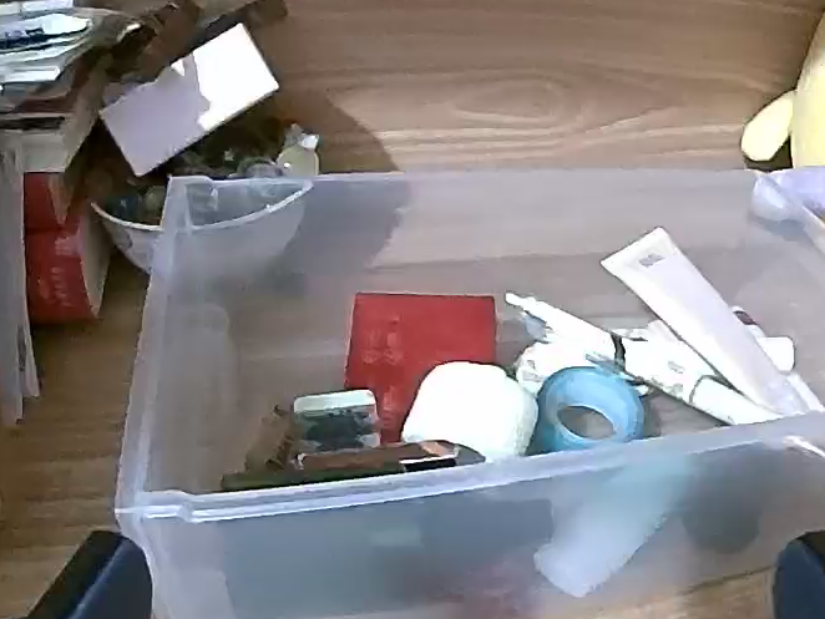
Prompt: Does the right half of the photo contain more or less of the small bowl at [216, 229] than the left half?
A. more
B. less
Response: B. less

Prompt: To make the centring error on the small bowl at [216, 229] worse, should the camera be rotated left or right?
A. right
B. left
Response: A. right

